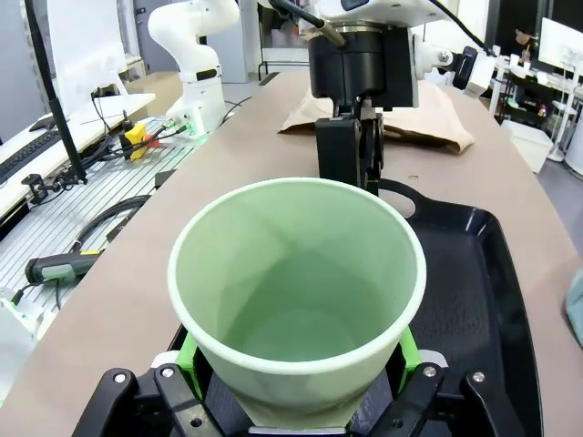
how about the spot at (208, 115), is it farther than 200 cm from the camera No.
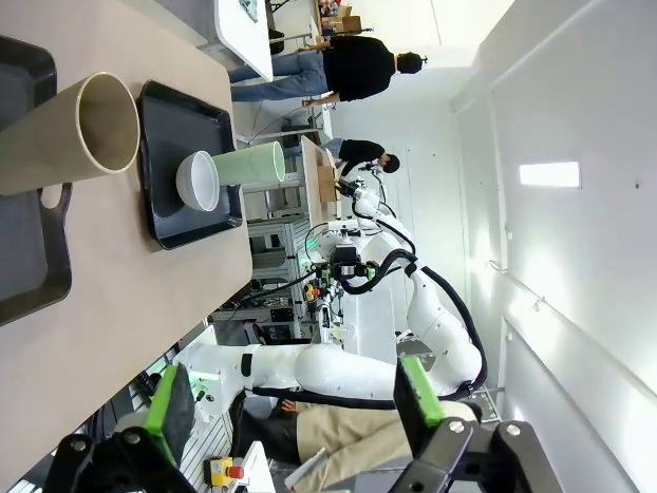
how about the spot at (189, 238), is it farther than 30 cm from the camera Yes.
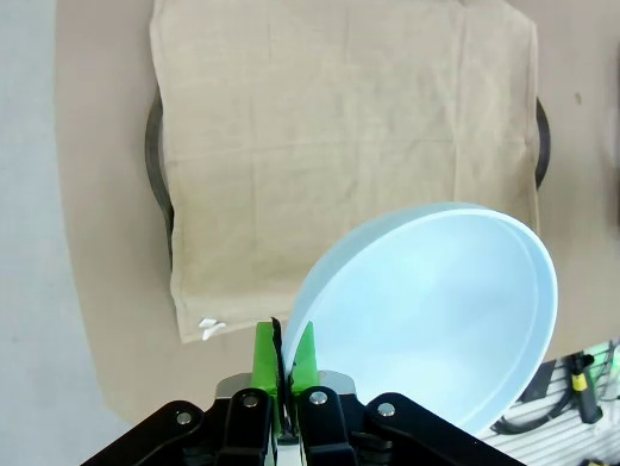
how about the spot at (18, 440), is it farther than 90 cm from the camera Yes.
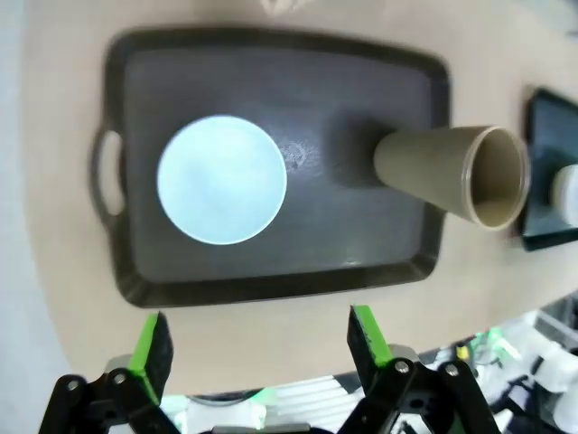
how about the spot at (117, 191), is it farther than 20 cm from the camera Yes.
